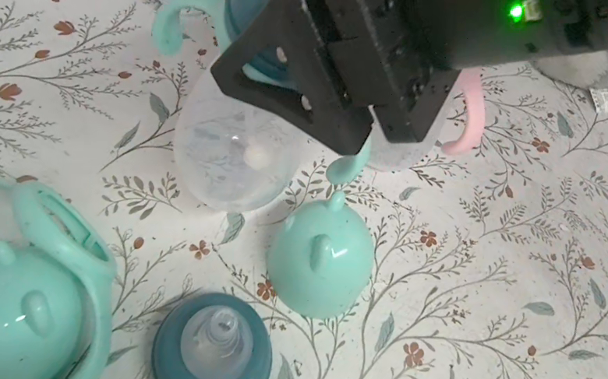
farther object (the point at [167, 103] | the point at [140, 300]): the point at [167, 103]
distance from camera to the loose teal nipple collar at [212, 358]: 0.290 meters
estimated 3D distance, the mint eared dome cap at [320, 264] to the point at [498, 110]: 0.277 meters
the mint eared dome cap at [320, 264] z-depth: 0.318 meters
